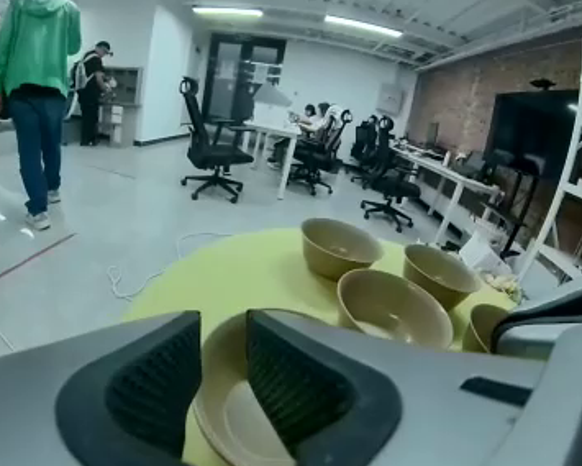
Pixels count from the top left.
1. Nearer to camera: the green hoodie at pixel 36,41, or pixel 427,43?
The green hoodie at pixel 36,41.
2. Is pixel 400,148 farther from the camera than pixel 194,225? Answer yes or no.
Yes.
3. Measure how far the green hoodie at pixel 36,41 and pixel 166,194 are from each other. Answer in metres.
1.66 meters.
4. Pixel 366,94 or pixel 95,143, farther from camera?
Pixel 366,94.
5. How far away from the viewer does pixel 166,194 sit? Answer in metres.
2.15 meters.
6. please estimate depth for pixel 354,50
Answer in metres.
4.54 meters.
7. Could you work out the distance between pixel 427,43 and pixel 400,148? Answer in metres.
2.12 meters.
